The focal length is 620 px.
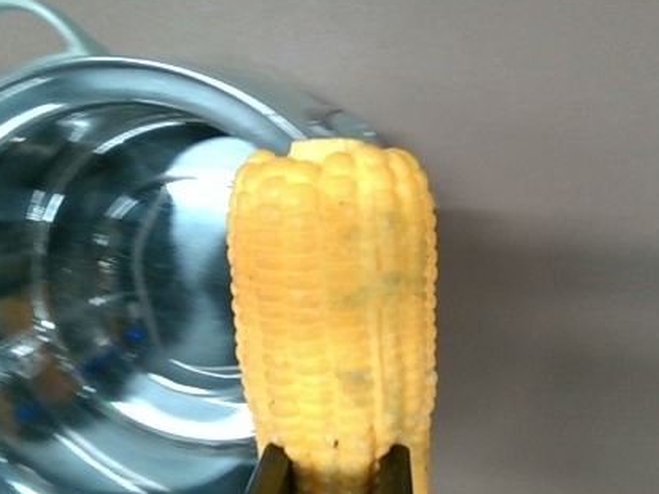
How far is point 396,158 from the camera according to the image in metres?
0.144

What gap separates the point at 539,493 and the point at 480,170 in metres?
0.222

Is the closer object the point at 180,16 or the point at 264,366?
the point at 264,366

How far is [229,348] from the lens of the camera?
1.262ft

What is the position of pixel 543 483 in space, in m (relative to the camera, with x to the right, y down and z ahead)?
(0.145, 0.160, 0.400)

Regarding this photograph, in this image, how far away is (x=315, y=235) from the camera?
0.447 feet

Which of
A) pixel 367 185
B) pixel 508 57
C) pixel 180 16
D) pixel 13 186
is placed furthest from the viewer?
pixel 180 16

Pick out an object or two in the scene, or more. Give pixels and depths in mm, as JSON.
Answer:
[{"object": "yellow corn cob", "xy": [332, 321], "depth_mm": 141}]

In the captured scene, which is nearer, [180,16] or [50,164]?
[50,164]

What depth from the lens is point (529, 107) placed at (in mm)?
357

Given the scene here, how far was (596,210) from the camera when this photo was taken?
362 millimetres

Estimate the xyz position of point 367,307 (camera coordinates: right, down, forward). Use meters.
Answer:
(0.009, 0.014, 0.140)

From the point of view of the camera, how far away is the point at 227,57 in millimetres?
380

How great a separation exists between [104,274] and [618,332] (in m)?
0.316

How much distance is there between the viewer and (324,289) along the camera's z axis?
13.9cm

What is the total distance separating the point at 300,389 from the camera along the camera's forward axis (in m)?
0.146

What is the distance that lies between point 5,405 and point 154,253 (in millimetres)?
113

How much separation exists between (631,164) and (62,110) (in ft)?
0.999
